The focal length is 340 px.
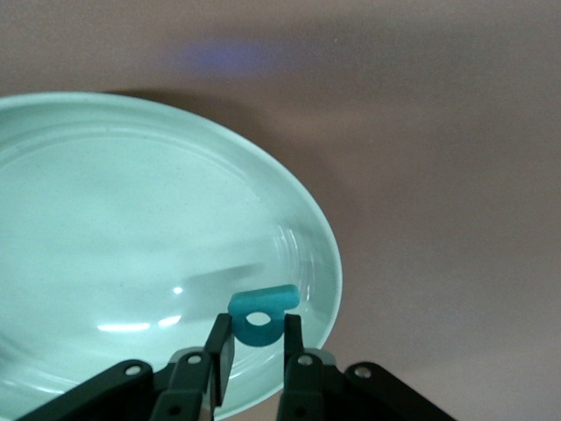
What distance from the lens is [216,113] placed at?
0.137 m

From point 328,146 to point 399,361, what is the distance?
181mm

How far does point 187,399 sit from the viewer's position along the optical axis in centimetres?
8.9

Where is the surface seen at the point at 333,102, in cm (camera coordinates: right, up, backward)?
(2.1, 4.6, -14.2)

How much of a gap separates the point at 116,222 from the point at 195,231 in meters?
0.035

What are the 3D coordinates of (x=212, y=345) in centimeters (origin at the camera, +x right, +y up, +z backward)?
(-2.7, -5.1, -12.9)

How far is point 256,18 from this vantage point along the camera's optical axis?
122 mm

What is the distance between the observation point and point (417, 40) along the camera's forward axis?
0.442 ft

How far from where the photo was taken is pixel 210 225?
0.160 m

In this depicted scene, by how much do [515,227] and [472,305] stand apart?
0.062 metres

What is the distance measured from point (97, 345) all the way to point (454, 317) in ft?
0.736

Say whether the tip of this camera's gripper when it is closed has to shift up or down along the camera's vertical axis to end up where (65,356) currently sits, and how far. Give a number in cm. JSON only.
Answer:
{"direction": "down", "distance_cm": 2.1}

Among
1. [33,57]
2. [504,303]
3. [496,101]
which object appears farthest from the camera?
[504,303]

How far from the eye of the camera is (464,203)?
18.1 cm

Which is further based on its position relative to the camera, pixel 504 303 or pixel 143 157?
pixel 504 303

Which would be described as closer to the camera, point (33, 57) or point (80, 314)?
point (33, 57)

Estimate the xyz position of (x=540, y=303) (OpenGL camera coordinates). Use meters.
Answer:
(0.181, -0.065, -0.236)

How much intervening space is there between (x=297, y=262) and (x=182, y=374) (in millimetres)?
79

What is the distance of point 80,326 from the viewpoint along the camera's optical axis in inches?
7.05

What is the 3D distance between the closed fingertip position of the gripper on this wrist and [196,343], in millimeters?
55

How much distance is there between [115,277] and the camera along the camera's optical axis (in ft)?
0.548

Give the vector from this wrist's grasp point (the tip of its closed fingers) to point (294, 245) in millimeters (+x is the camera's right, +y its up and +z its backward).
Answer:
(16, 43, -3)

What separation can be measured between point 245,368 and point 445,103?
0.589 feet

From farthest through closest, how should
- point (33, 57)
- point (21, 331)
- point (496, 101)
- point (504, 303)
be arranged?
point (504, 303) > point (21, 331) > point (496, 101) > point (33, 57)

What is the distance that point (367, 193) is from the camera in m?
0.168

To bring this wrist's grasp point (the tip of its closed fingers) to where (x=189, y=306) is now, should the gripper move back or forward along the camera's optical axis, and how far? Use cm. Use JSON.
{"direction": "forward", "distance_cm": 2.0}
